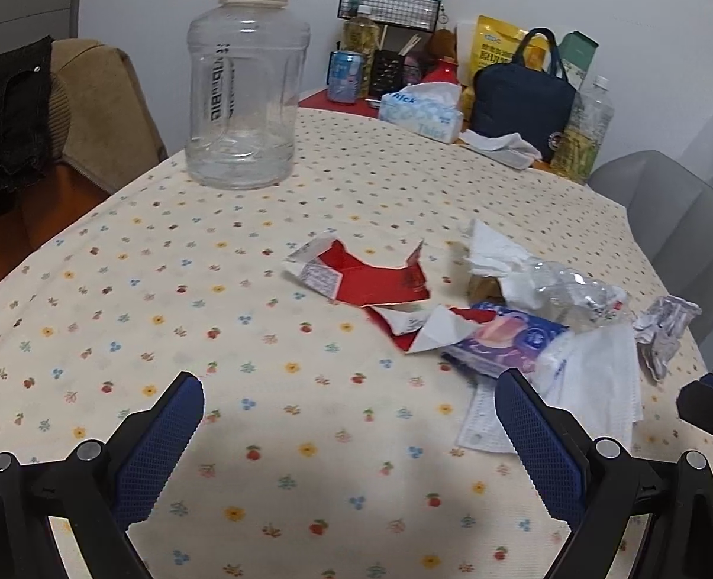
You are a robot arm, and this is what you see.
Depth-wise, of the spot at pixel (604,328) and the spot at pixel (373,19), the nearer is the spot at pixel (604,328).
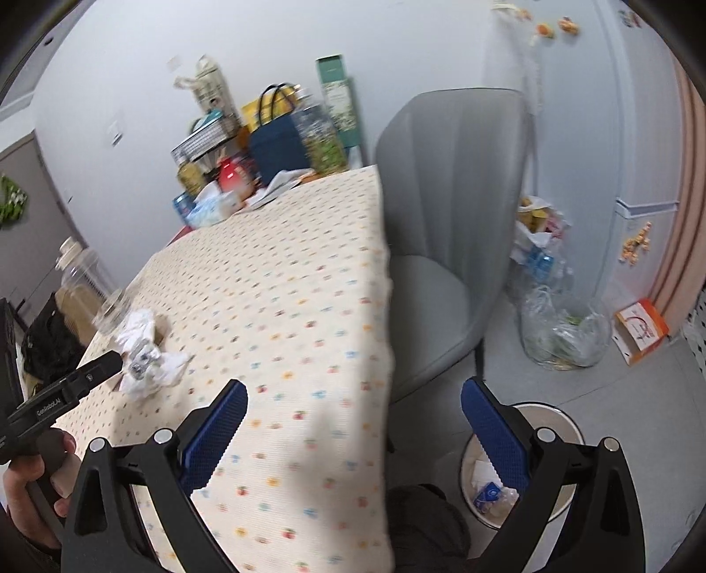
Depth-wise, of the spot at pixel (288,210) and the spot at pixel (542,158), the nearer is the spot at pixel (288,210).
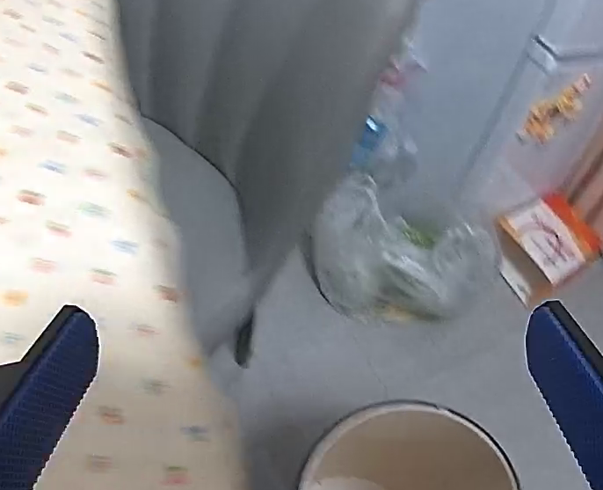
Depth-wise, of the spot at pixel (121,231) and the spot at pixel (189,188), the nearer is the spot at pixel (121,231).
